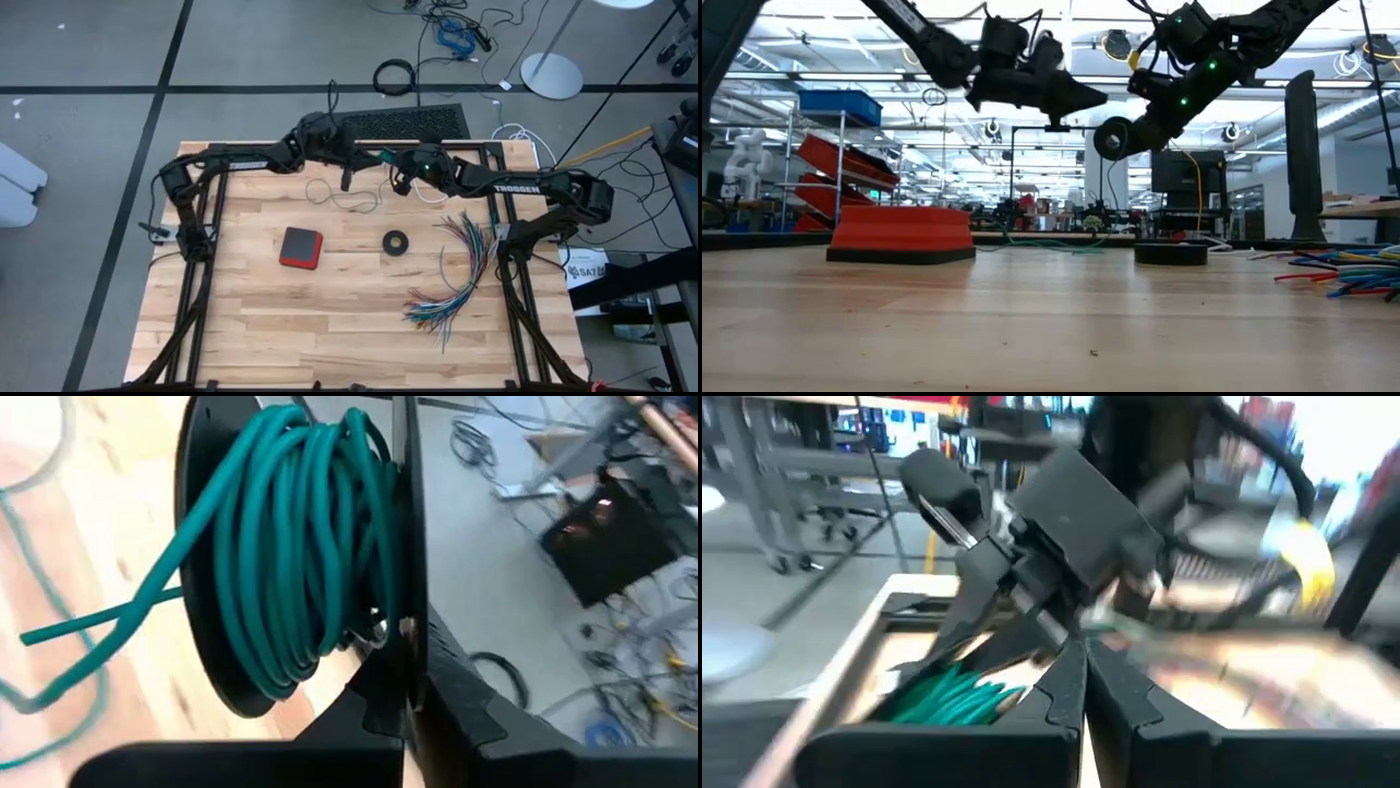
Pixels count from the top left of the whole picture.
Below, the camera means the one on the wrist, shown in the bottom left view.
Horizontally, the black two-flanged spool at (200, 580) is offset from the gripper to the left.
